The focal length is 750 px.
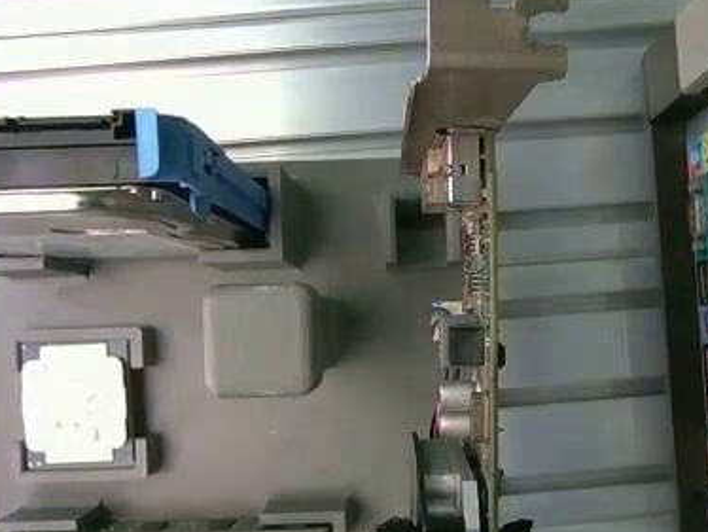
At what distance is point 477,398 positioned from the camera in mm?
156

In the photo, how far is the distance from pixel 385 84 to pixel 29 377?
0.655 feet

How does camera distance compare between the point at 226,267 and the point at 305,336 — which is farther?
the point at 226,267

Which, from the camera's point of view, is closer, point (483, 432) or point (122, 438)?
point (483, 432)

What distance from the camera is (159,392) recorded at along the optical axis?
1.102ft

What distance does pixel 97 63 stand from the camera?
35.8cm

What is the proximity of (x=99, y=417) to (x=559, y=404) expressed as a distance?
199 mm

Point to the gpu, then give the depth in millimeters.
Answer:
[485, 349], 151 millimeters

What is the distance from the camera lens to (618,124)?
0.331 meters

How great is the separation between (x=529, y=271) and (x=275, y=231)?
0.380 feet

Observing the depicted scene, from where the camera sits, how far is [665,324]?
0.309 metres

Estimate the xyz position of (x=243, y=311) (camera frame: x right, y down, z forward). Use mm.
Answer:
(-28, 12, 192)

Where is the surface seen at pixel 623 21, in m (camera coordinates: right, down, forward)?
(0.122, -0.111, 0.334)

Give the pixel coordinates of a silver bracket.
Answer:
(481, 50)

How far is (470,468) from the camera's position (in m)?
0.145

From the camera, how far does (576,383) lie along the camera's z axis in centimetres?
32.6

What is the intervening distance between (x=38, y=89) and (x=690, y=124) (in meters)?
0.290

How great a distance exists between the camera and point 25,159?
19.0 cm

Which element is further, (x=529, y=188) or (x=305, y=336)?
(x=529, y=188)
